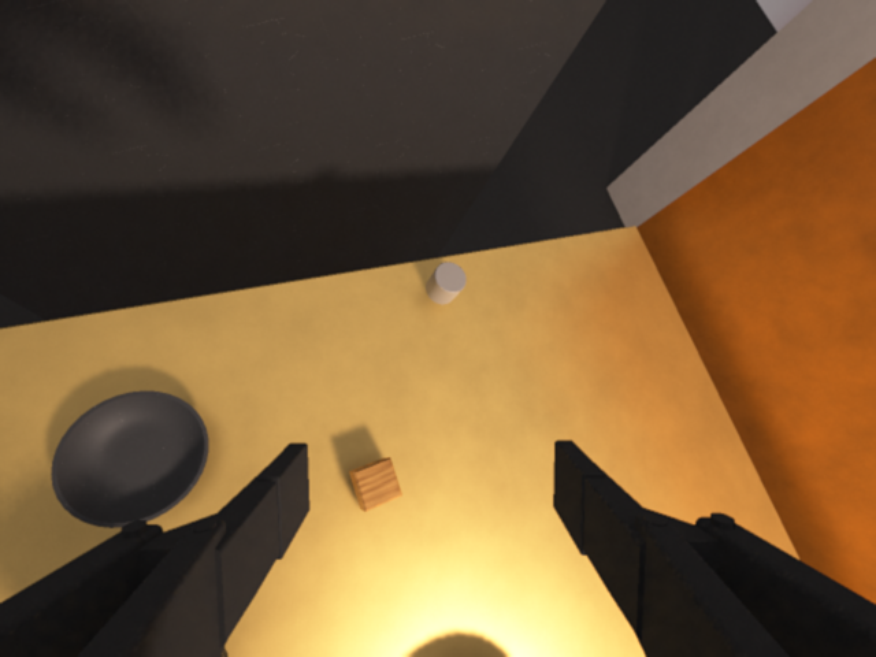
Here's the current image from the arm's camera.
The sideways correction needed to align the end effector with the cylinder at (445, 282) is 0.6 in right.
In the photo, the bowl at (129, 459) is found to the left of the gripper.
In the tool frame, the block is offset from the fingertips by 1.8 in left, 3.5 in down and 6.9 in forward.
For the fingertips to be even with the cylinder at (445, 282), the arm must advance 10.7 in.
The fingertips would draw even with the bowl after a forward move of 6.2 in.
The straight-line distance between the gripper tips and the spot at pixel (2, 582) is 13.1 in.
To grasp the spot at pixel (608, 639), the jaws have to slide right.
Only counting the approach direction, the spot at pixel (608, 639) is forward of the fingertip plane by 8.3 in.
